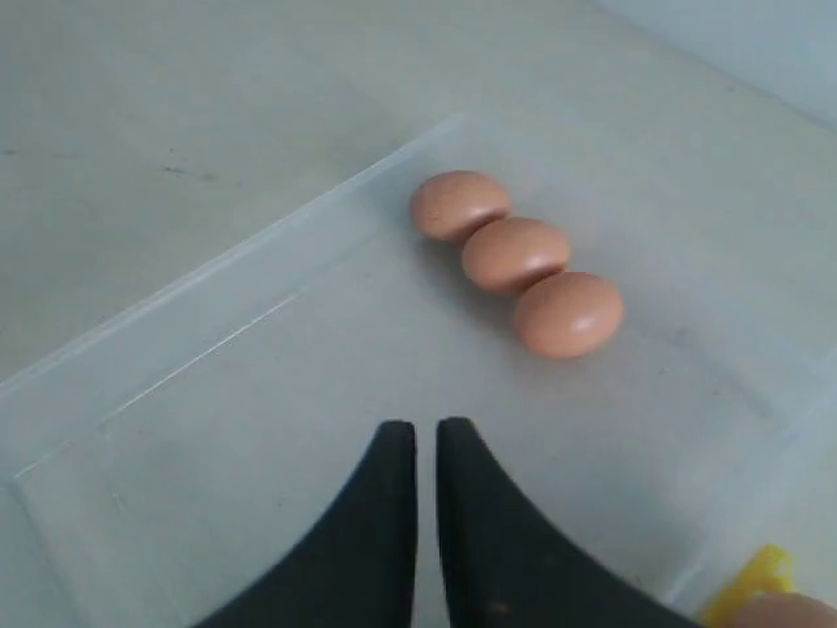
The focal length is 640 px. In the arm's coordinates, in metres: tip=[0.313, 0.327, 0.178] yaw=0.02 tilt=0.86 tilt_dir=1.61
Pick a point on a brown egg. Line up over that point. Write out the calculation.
Brown egg: at (568, 314)
Going straight down, the gripper lands at: (415, 575)
Error right in the image ≈ 0.073 m
Error up in the image ≈ 0.114 m
Image right, in the arm's axes = (cos(yaw), sin(yaw)) = (cos(0.02), sin(0.02)) = (1.000, 0.020)
Image up, in the arm's axes = (-sin(yaw), cos(yaw)) = (-0.020, 1.000)
Move = error right × image right + error up × image up = 0.073 × (1.000, 0.020) + 0.114 × (-0.020, 1.000) = (0.071, 0.115) m
New position = tip + move = (0.313, 0.327) + (0.071, 0.115) = (0.384, 0.442) m
Length of the move = √(0.071² + 0.115²) = 0.135 m
Lined up to begin with (within 0.02 m)? 0.135 ≥ 0.02, so no
